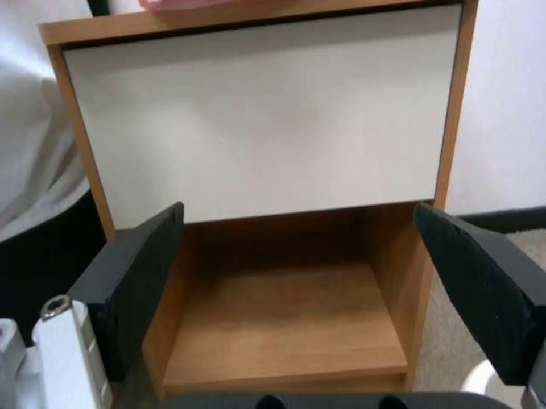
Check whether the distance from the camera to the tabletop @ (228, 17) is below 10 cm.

No

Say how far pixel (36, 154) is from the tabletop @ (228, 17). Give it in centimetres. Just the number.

24.9

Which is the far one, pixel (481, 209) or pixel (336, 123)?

pixel (481, 209)

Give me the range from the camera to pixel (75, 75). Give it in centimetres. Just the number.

25.7

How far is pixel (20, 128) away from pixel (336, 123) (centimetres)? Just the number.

32.8

